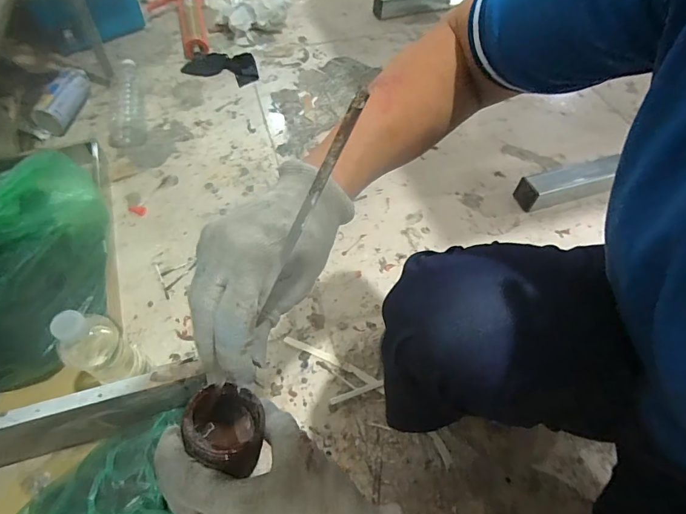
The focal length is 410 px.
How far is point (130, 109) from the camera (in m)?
0.905
